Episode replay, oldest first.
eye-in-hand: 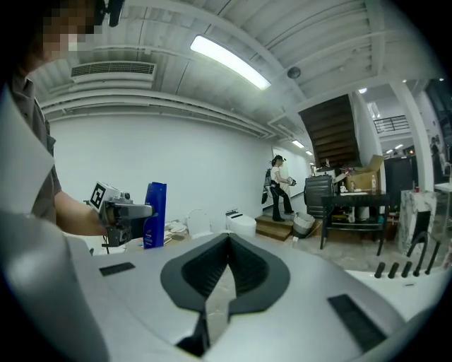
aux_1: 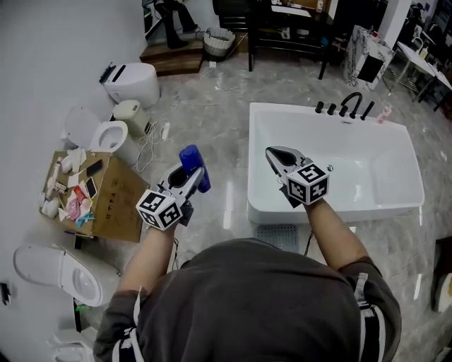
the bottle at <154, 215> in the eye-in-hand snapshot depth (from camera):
0.20 m
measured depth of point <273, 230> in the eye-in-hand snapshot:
2.05 m
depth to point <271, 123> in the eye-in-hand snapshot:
2.41 m
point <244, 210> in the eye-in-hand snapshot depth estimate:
2.50 m
